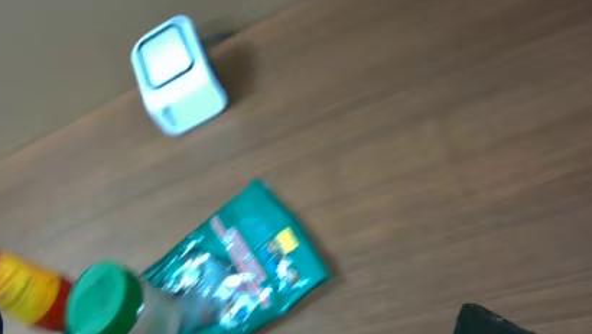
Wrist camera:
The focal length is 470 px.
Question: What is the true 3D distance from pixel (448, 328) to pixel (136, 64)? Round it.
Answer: About 46 centimetres.

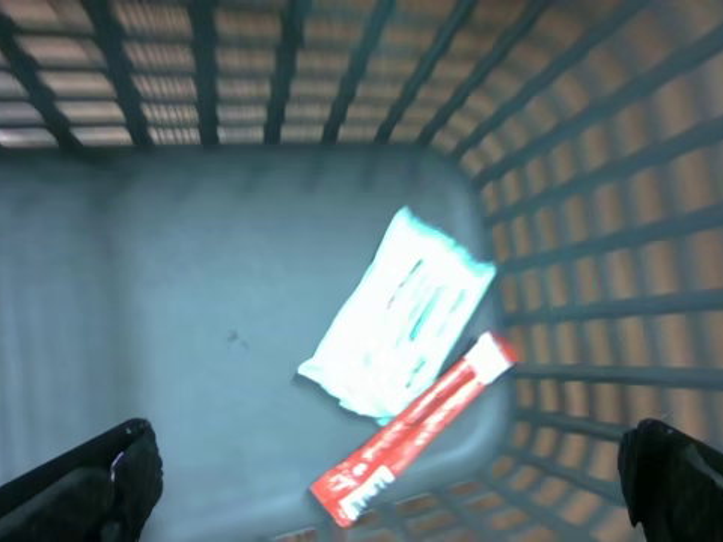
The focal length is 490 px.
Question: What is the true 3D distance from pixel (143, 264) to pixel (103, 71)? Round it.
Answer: About 10 centimetres.

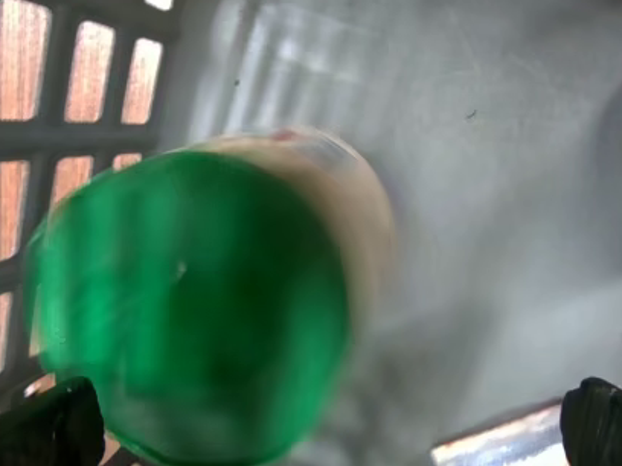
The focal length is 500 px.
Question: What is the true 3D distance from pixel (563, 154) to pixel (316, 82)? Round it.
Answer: About 9 centimetres.

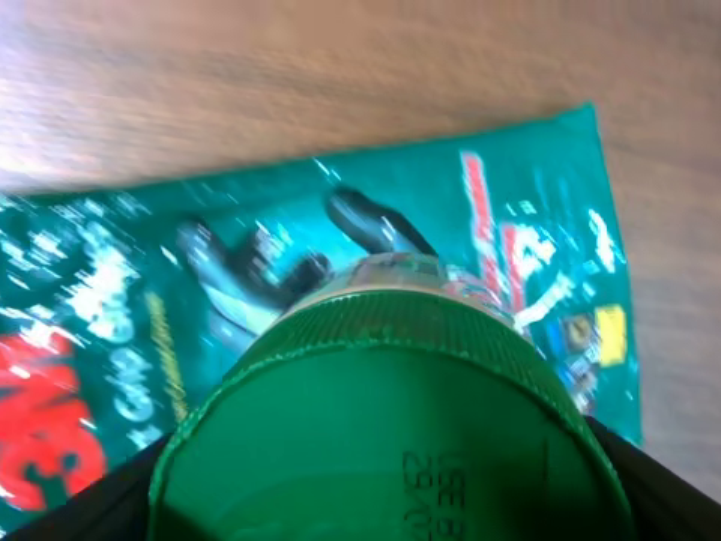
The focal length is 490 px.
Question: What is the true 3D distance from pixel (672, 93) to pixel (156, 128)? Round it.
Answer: About 21 centimetres.

